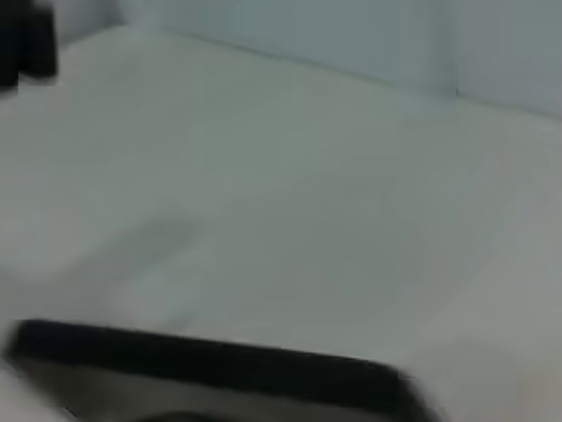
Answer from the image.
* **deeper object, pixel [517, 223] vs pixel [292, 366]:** pixel [517, 223]
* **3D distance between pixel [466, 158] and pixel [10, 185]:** 29.1cm
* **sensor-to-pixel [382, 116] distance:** 69.9cm
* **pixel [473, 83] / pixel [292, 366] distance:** 36.3cm
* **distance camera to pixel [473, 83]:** 68.8cm
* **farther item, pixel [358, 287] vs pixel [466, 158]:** pixel [466, 158]
